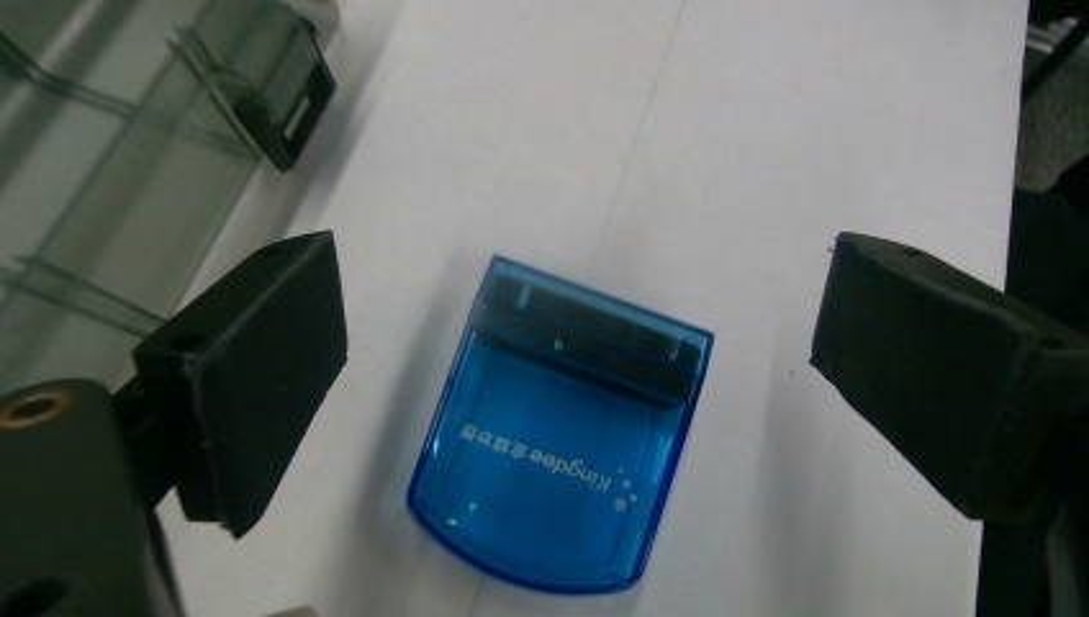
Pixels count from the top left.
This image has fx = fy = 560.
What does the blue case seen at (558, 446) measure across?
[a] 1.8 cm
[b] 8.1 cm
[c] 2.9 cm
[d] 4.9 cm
d
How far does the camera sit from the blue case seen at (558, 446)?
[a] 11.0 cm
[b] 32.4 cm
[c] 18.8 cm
a
